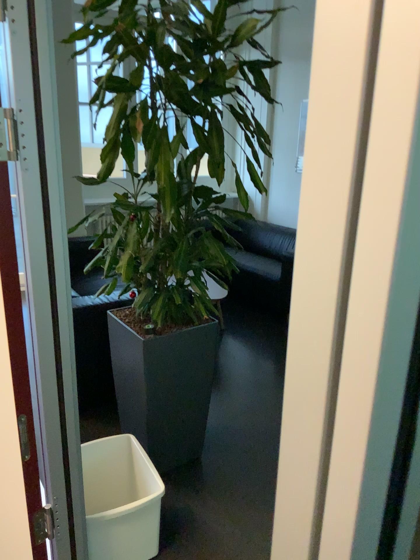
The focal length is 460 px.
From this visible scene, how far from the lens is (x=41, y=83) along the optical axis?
1080mm

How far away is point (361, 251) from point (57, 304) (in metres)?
1.07

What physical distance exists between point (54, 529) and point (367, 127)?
5.12 feet

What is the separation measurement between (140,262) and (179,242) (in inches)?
8.6

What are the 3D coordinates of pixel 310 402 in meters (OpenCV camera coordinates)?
(0.09, 0.11, 0.39)

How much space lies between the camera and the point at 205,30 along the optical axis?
1.77 metres

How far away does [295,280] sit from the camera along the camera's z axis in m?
0.38

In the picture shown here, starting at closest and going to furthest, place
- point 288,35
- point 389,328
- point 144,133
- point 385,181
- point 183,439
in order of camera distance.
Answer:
point 385,181
point 389,328
point 144,133
point 183,439
point 288,35

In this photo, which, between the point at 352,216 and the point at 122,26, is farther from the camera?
the point at 122,26

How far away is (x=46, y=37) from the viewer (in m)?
1.06

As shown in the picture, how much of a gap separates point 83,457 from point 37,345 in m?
1.02

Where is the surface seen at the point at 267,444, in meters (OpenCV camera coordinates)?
(0.30, 0.88, 2.40)

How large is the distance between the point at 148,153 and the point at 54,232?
25.3 inches

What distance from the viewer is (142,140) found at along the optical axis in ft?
5.60

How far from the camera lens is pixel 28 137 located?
110cm

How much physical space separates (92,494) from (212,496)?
537 mm

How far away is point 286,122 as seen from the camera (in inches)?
196

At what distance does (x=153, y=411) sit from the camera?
2.09 m

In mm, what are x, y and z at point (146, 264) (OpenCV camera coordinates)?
(-277, -41, 2055)

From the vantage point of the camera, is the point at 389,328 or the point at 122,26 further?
the point at 122,26

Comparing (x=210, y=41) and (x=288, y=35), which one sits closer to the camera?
(x=210, y=41)

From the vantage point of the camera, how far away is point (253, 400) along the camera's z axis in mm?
2811

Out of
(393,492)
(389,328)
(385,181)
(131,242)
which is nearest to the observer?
(385,181)
